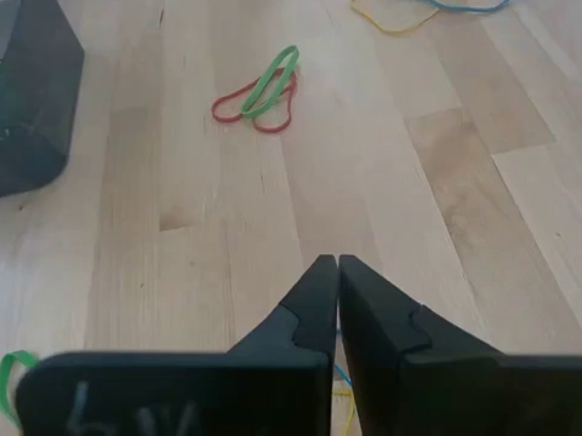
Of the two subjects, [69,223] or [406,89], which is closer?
[69,223]

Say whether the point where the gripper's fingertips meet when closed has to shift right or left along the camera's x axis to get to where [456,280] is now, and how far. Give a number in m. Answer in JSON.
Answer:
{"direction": "right", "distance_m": 0.085}

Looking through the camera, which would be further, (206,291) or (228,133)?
(228,133)

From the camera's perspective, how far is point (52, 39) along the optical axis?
0.33m

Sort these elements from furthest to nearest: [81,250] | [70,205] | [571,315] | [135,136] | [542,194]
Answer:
[135,136] > [70,205] > [81,250] > [542,194] > [571,315]

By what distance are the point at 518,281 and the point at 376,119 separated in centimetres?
14.8

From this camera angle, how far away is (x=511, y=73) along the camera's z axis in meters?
0.30

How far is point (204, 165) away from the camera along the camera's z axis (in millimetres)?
295

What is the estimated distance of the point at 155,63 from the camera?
0.36m

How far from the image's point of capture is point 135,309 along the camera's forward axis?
0.24 m

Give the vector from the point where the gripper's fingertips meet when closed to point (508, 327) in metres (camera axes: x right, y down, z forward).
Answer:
(0.106, 0.041, 0.102)

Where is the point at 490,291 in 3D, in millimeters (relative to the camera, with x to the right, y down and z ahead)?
(113, 42, 221)

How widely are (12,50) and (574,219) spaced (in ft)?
1.26

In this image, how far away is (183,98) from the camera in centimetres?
33.5

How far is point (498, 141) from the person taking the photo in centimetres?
27.2

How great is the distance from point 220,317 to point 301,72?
0.703 feet

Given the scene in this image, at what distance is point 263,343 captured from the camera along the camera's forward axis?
0.06 m

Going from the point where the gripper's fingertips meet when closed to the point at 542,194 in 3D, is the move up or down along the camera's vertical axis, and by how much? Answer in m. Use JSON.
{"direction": "up", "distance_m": 0.033}

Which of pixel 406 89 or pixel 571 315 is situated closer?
pixel 571 315

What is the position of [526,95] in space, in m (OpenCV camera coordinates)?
(0.175, -0.092, 0.289)

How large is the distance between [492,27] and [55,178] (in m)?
0.38

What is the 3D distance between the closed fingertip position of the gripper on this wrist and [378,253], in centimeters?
13.9

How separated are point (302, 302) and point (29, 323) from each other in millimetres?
245

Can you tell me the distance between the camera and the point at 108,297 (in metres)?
0.25

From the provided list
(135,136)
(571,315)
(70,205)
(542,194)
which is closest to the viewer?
(571,315)

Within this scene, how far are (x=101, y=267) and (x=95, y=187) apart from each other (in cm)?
7.0

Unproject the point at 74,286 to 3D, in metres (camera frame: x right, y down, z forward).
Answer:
(-0.142, 0.045, 0.259)
